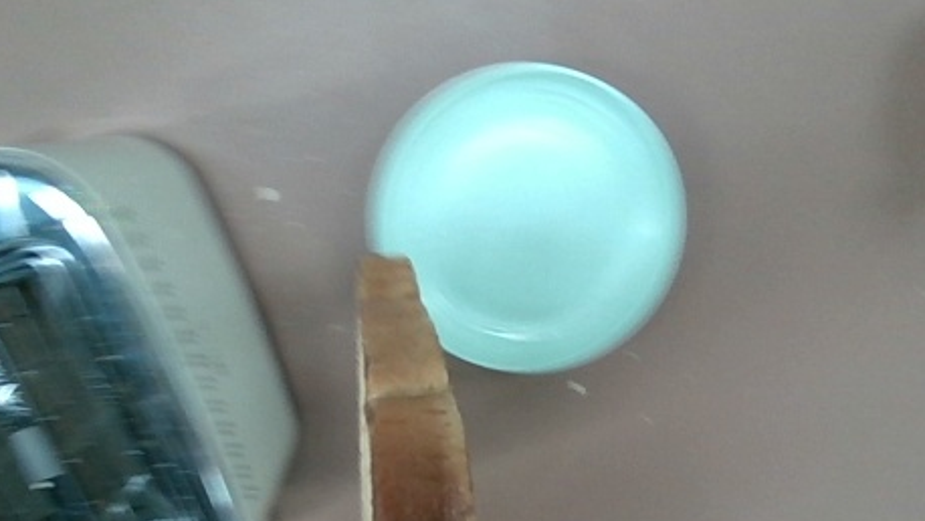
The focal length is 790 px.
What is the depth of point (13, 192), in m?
0.337
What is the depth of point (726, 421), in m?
0.586
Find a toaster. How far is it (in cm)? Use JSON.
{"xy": [45, 350], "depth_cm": 36.7}
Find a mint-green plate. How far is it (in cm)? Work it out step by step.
Position in the image: (530, 192)
Edges: (439, 87), (625, 338)
Span in the image = sqrt((625 - 439)**2 + (338 - 87)**2) = 312 px
True span ~ 20.9 cm
Depth = focal length * true span / span in the image = 790 * 20.9 / 312 = 52.9 cm
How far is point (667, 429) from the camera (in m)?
0.585
